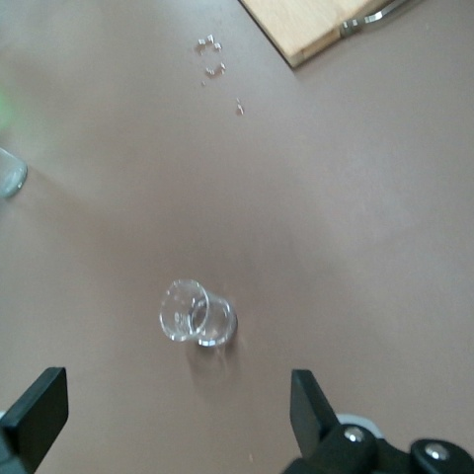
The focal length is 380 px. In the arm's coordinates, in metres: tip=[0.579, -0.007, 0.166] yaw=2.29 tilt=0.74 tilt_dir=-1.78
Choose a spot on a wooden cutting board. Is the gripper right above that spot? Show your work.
Wooden cutting board: at (300, 27)
Going straight down, the gripper lands at: (298, 396)
Gap right in the image ≈ 0.056 m
Gap up in the image ≈ 0.387 m
Image right, in the arm's axes = (cos(yaw), sin(yaw)) = (cos(2.29), sin(2.29)) = (-0.659, 0.752)
Image up, in the arm's axes = (-sin(yaw), cos(yaw)) = (-0.752, -0.659)
Move = gap right * image right + gap up * image up = 0.056 * (-0.659, 0.752) + 0.387 * (-0.752, -0.659) = (-0.328, -0.213) m
New position = tip + move = (0.579, -0.007) + (-0.328, -0.213) = (0.251, -0.220) m
Distance to move = sqrt((-0.328)^2 + (-0.213)^2) = 0.391 m
Lined up (within 0.02 m)? 0.391 >= 0.02, so no
